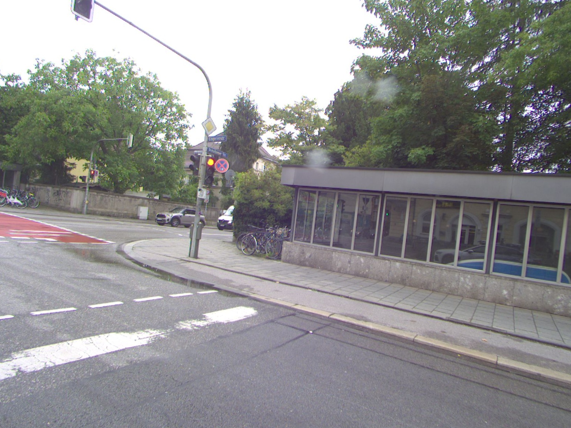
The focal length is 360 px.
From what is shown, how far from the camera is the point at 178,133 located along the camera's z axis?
35.4 metres

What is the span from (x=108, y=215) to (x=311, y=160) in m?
17.0

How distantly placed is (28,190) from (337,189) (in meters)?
30.8

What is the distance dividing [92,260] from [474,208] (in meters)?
11.8

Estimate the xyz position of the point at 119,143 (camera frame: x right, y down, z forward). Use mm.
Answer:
(-14003, -5733, 31177)

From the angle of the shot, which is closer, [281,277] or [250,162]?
[281,277]

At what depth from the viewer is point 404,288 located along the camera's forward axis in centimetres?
946

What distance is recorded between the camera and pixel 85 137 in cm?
2880

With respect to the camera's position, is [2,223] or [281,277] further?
[2,223]

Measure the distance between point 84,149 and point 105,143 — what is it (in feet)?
8.03

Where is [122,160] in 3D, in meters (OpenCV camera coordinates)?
(-13.33, -4.20, 30.26)

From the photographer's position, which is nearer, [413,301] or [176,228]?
[413,301]

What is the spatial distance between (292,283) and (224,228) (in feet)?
82.5

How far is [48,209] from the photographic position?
26.8 meters

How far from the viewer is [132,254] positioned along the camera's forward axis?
420 inches

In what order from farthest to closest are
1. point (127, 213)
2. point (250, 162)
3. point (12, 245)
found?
1. point (250, 162)
2. point (127, 213)
3. point (12, 245)

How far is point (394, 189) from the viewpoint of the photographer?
9663 mm

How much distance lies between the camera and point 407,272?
983 cm

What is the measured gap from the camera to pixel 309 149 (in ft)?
71.9

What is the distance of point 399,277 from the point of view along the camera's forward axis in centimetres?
994

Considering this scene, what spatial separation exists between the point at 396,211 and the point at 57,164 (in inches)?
1117

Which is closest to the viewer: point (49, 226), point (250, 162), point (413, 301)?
point (413, 301)

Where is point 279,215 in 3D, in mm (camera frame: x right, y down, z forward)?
(-273, 71, 17062)
